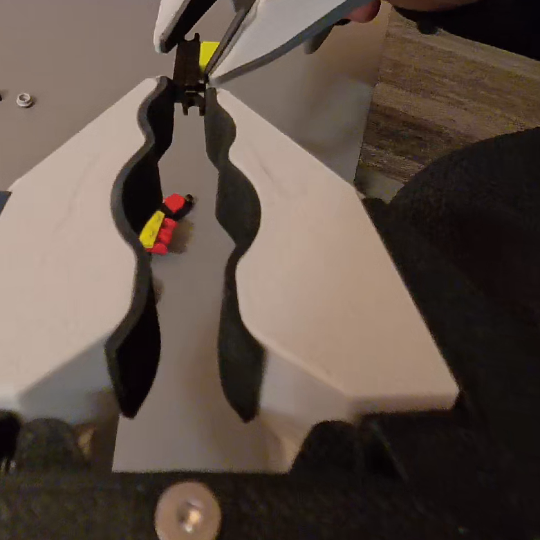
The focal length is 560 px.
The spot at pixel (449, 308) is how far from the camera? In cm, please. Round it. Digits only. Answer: 8
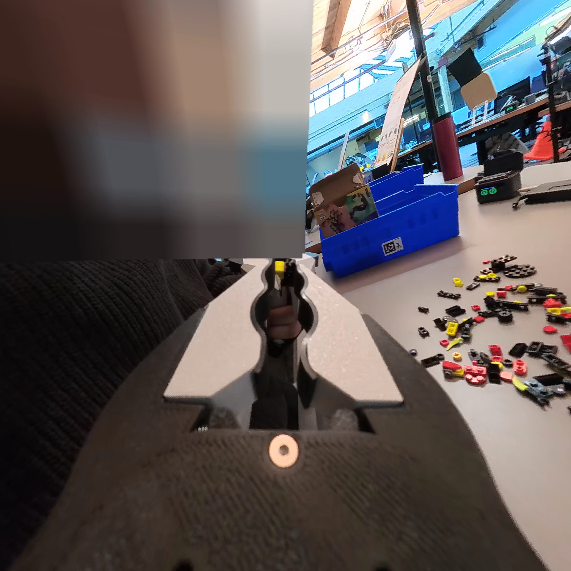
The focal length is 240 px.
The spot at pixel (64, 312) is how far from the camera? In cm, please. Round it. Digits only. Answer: 14
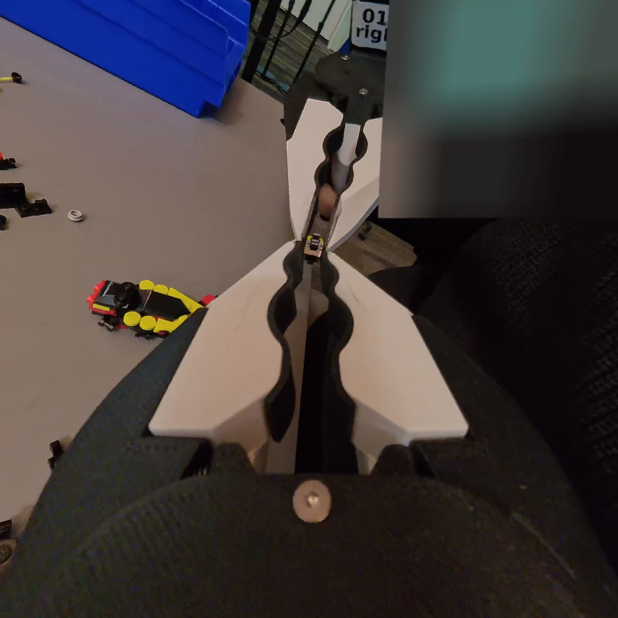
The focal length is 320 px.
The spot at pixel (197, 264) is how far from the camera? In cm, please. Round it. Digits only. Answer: 25
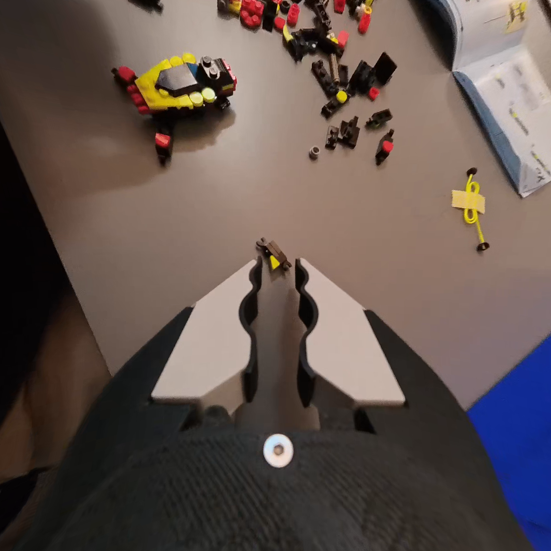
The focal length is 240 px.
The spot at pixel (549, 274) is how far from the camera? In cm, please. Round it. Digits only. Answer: 22
